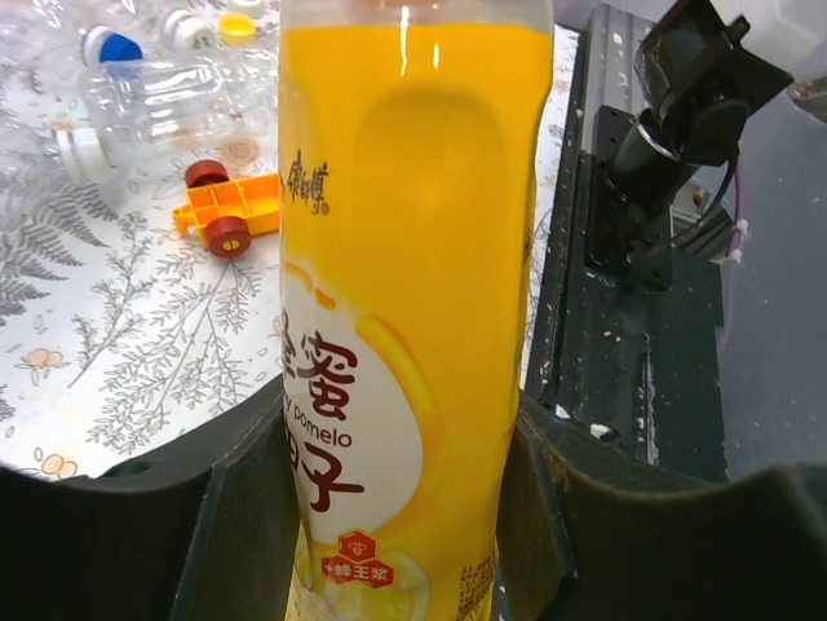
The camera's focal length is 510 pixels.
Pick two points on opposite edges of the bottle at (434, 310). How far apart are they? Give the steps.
Real size: about 4.2 cm
Endpoints: (283, 310), (525, 310)
Apparent size = 525 - 283 = 242 px
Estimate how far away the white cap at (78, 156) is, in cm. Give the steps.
Real size: about 2.3 cm
Endpoints: (64, 164), (101, 145)
Apparent size = sqrt((101 - 64)^2 + (164 - 145)^2) = 42 px
Distance from the camera = focal length * real size / apparent size = 510 * 2.3 / 42 = 27.9 cm
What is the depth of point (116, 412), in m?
0.27
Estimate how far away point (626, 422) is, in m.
0.33
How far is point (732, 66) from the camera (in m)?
0.30
